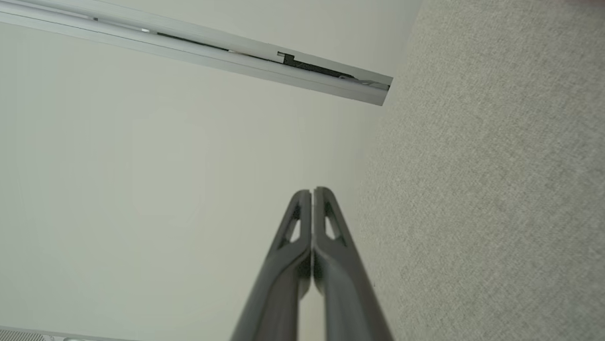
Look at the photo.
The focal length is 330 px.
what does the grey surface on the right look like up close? finely speckled, like woven fabric
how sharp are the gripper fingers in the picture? a bit blurry, especially toward the bottom
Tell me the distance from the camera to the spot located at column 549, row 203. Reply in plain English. Along the camera's viewing axis, the spot located at column 549, row 203 is 0.147m out.
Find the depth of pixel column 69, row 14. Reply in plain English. Relative to the camera, pixel column 69, row 14 sits at a depth of 0.605m.
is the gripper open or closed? the gripper is closed, with its two fingertips nearly touching.
